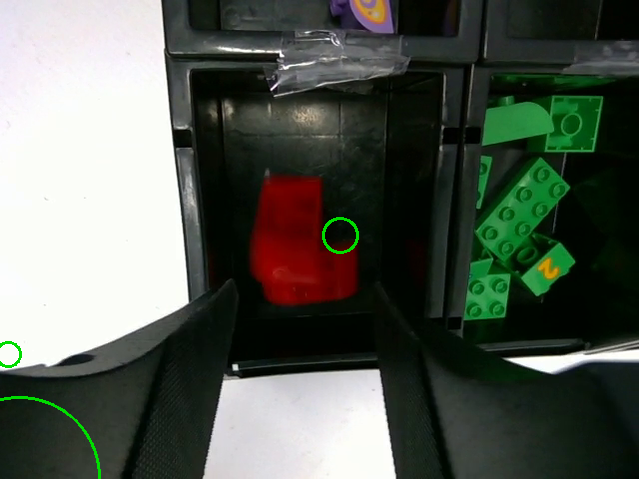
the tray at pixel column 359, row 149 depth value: 0.239 m
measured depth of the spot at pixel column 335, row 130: 0.235 m
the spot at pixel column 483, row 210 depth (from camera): 0.255 m
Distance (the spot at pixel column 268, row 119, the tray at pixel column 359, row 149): 0.058 m
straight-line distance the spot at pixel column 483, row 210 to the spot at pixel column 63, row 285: 0.276 m
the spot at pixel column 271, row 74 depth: 0.148 m
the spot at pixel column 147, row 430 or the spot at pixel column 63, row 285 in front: the spot at pixel column 147, row 430
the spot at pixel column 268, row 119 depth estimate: 0.229 m
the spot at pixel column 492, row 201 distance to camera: 0.254 m
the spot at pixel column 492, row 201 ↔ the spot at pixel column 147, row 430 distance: 0.240 m
